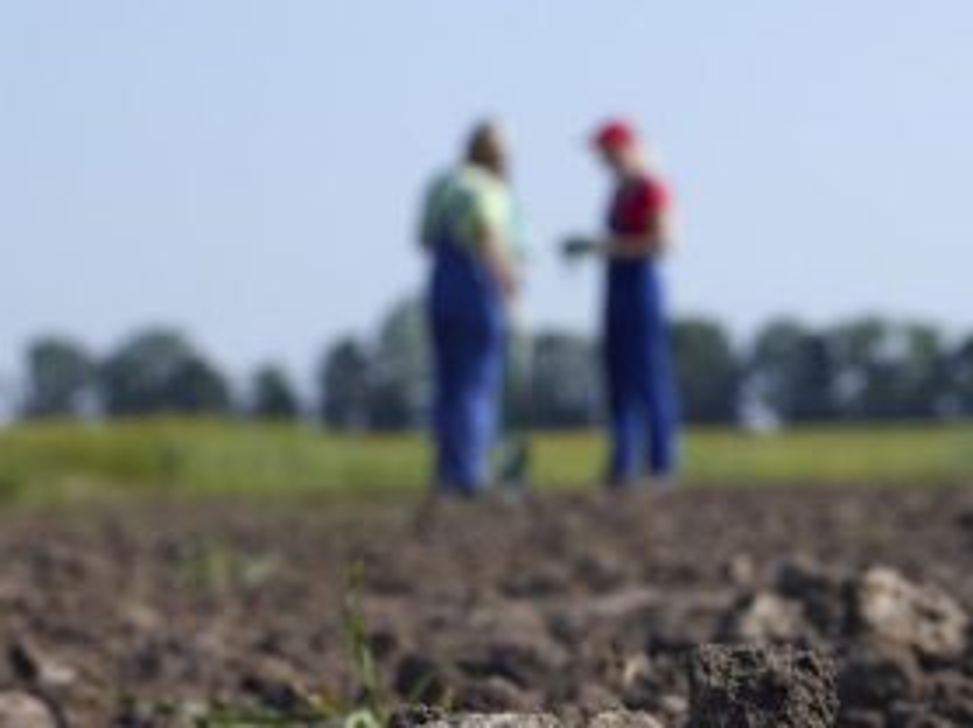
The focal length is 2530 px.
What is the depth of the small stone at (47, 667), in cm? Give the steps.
Opposite edges: (8, 644), (74, 685)
Real span ≈ 16.2 cm
Span in pixels = √((74 - 8)² + (685 - 644)²) = 78 px
Distance from the camera = focal length × real span / span in pixels = 2530 × 16.2 / 78 = 525.5 cm
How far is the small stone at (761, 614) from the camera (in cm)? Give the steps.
Opposite edges: (724, 628), (807, 622)
Real span ≈ 17.2 cm
Span in pixels = √((807 - 724)² + (628 - 622)²) = 83 px
Distance from the camera = focal length × real span / span in pixels = 2530 × 17.2 / 83 = 524.3 cm
